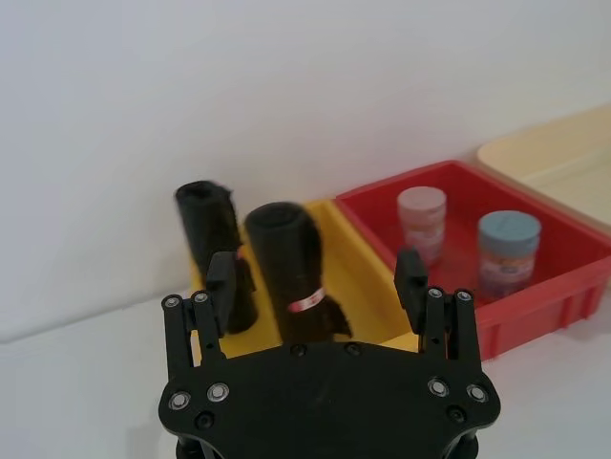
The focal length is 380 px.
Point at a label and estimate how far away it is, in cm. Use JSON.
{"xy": [317, 296], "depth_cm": 29.7}
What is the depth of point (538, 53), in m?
0.495
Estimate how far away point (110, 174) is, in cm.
36.7
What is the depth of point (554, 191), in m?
0.547
